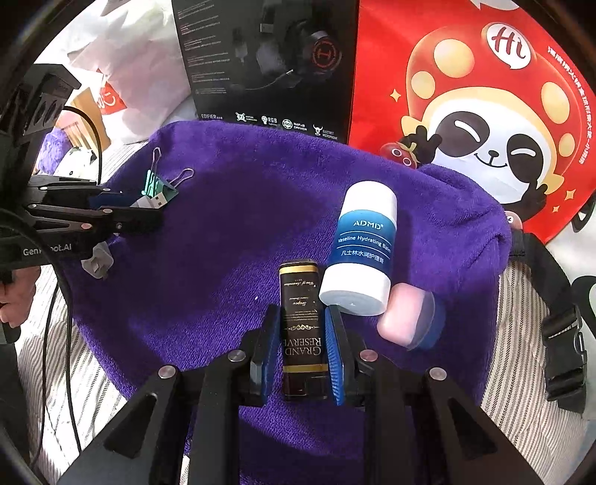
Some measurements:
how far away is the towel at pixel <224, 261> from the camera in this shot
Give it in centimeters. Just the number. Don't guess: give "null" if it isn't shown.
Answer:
15
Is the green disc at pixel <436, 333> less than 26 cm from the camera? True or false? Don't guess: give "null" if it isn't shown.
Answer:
null
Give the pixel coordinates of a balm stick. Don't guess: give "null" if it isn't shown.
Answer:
<360, 248>
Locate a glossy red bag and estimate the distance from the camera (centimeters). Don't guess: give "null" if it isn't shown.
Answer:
<466, 112>, 10 cm
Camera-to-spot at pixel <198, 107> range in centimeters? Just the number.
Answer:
24
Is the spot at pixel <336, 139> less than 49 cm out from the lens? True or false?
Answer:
true
